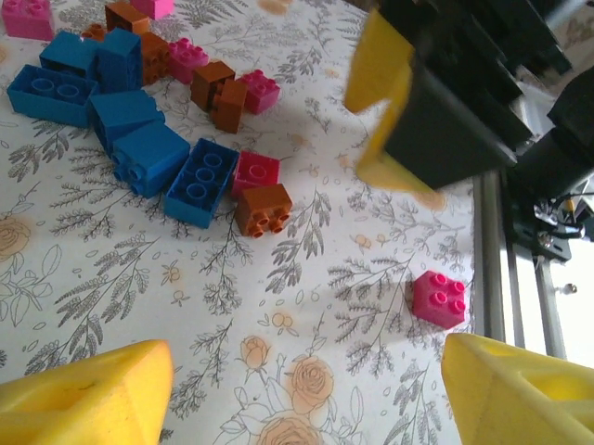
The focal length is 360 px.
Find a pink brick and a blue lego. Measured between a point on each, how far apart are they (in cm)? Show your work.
Pink brick: pixel (438, 296), depth ≈ 26.1 cm
Blue lego: pixel (192, 198), depth ≈ 24.0 cm
Offset in the image plane ≈ 18.5 cm
Depth offset = 26.1 - 24.0 = 2.1 cm
Total distance = √(offset in the image plane² + depth offset²) = √(18.5² + 2.1²) = 18.6 cm
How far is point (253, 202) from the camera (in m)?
0.240
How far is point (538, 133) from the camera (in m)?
0.510
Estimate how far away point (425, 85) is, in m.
0.133
